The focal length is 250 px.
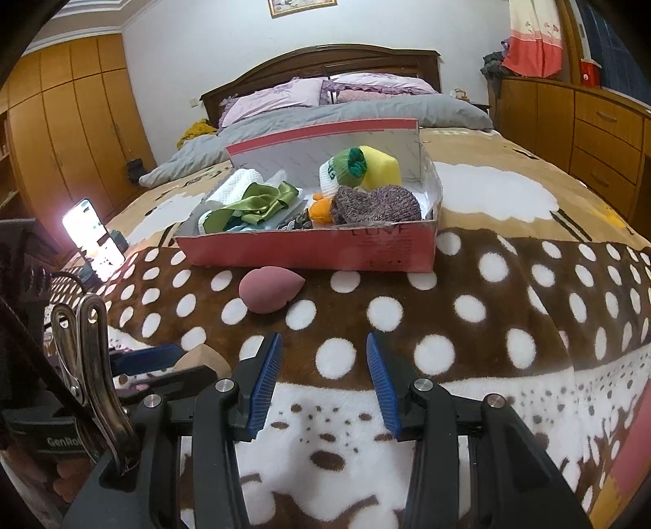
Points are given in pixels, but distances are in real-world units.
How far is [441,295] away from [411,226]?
5.8 centimetres

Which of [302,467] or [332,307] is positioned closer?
[302,467]

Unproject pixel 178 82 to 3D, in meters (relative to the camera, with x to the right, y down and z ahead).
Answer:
(-1.446, -1.876, 1.588)

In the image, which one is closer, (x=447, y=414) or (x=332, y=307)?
(x=447, y=414)

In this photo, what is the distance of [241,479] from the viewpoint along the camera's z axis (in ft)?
0.343

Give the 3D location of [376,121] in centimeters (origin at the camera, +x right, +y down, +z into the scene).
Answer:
(5.9, -17.9, 25.3)

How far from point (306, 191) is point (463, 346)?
0.287 meters

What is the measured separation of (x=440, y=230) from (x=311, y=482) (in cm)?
23.6

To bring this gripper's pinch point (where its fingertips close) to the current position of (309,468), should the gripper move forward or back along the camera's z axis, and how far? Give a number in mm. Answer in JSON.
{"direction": "back", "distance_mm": 20}

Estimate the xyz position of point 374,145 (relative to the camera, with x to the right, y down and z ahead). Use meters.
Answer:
(0.060, -0.160, 0.279)

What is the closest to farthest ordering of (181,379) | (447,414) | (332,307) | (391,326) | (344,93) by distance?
(447,414) < (181,379) < (391,326) < (332,307) < (344,93)

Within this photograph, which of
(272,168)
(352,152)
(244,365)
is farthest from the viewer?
(272,168)

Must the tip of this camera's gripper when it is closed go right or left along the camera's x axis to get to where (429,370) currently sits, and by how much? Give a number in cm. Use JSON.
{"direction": "right", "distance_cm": 6.2}

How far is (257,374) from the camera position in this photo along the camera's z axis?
0.280 feet

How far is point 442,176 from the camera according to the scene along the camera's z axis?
0.349 m

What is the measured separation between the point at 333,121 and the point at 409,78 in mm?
959

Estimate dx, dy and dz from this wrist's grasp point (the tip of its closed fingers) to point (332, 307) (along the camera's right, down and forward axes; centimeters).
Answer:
(0.4, -1.1, 6.5)

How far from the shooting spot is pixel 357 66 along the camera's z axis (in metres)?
1.500

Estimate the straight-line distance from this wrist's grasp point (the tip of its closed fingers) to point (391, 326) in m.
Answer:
0.059

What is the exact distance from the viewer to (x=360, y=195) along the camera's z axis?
21.6 centimetres

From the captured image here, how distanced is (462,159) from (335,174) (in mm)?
331

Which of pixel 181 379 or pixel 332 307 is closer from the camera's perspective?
pixel 181 379

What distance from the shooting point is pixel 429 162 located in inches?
9.01

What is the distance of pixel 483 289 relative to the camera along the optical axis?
169mm

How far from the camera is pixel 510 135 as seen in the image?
129.8 cm

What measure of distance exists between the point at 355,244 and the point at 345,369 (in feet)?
0.309

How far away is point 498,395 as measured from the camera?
0.211ft
